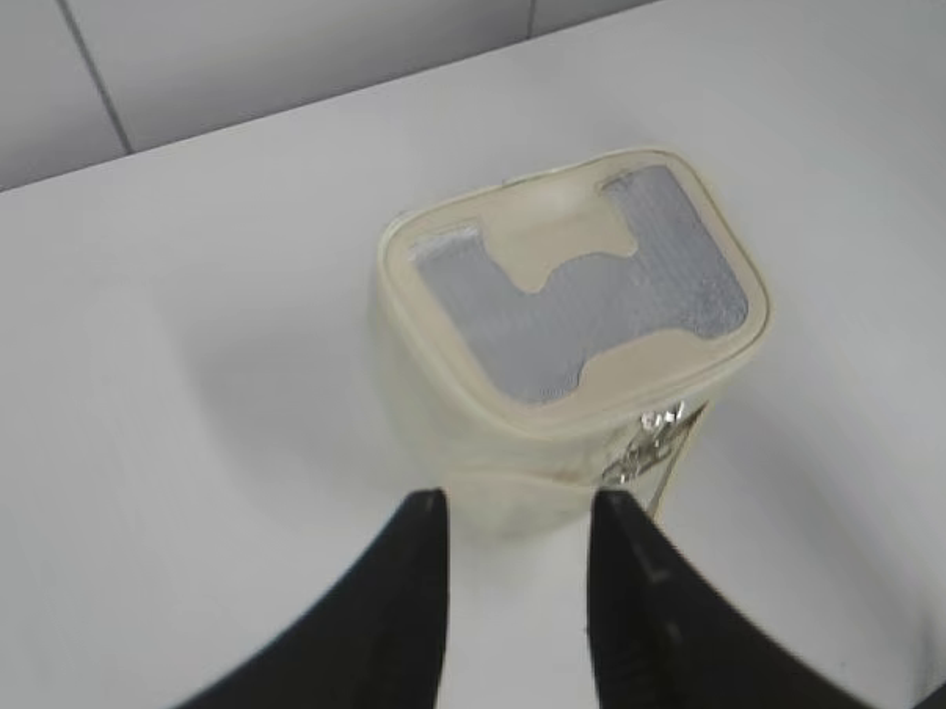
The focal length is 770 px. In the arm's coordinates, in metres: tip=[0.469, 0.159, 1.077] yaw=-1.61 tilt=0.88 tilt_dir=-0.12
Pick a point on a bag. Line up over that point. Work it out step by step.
Bag: at (573, 314)
Spot straight below the gripper: (442, 707)
Offset right in the image ~ 0.046 m
Offset up in the image ~ 0.153 m
Image right, in the arm's axes = (cos(yaw), sin(yaw)) = (cos(-1.61), sin(-1.61)) = (-0.039, -0.999)
Image up, in the arm's axes = (-sin(yaw), cos(yaw)) = (0.999, -0.039)
Move = offset right * image right + offset up * image up = 0.046 * (-0.039, -0.999) + 0.153 * (0.999, -0.039) = (0.151, -0.052) m
New position = tip + move = (0.469, 0.159) + (0.151, -0.052) = (0.620, 0.107) m
Length of the move = sqrt(0.151**2 + (-0.052)**2) = 0.160 m
Lined up already (within 0.02 m)? 0.160 >= 0.02, so no
